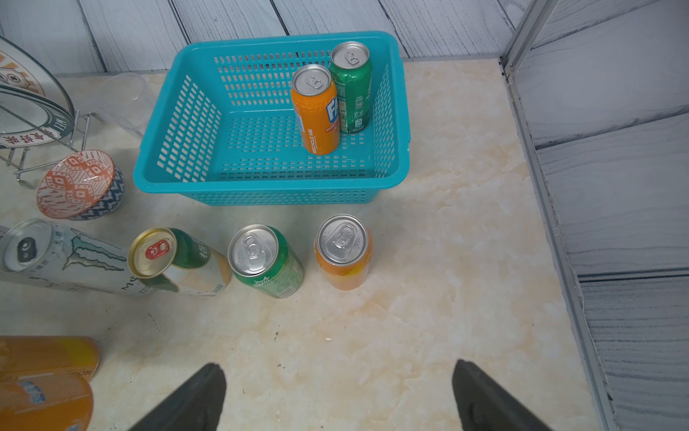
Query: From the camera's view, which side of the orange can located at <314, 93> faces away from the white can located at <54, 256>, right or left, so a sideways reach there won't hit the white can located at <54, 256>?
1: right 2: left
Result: 1
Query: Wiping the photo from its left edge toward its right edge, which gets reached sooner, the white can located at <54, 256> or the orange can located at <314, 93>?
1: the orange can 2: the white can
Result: 2
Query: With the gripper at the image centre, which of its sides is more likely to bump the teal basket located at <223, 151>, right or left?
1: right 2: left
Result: 2
